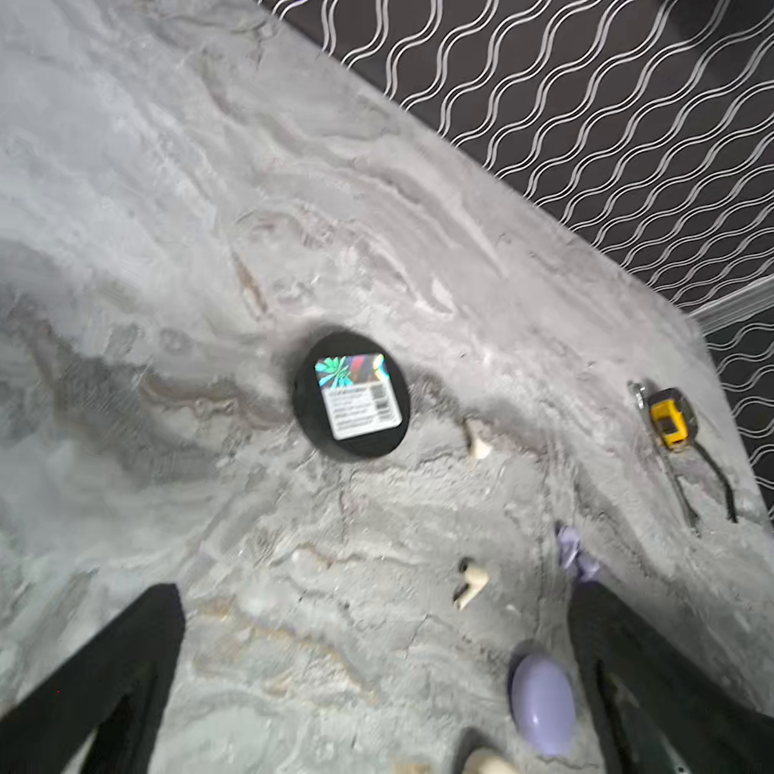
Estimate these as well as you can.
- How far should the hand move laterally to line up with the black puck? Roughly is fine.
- left: 2 cm
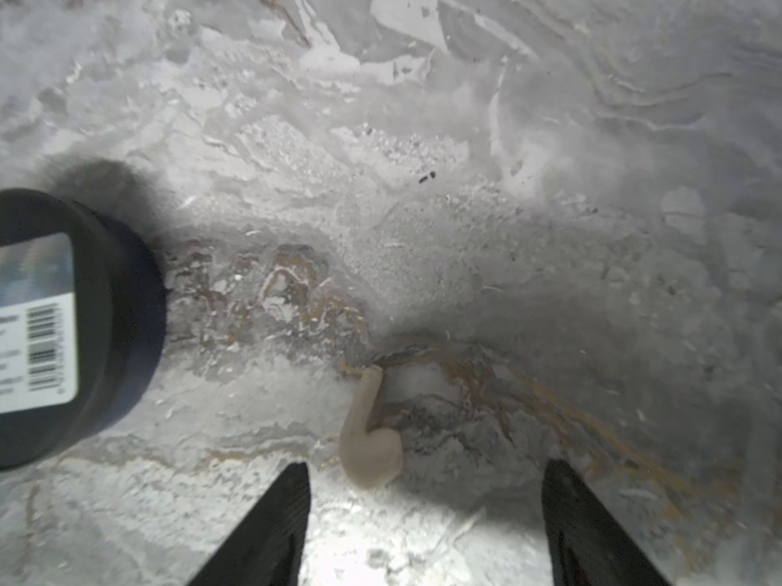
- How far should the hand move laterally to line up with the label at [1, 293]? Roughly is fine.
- left: 14 cm
